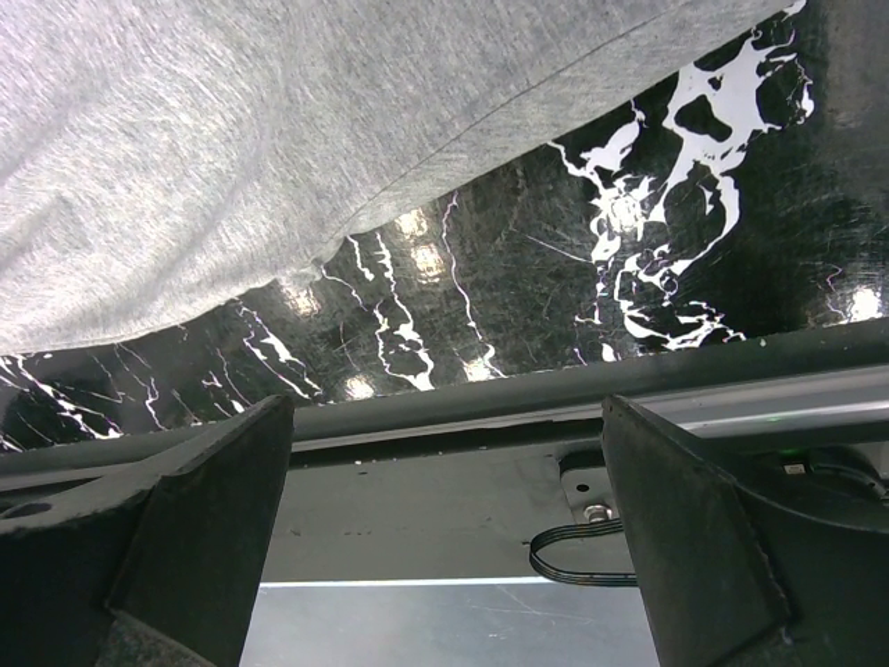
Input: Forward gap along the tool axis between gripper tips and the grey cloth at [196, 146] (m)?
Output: Roughly 0.095 m.
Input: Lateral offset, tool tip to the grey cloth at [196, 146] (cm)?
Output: Close to 8.8 cm left.
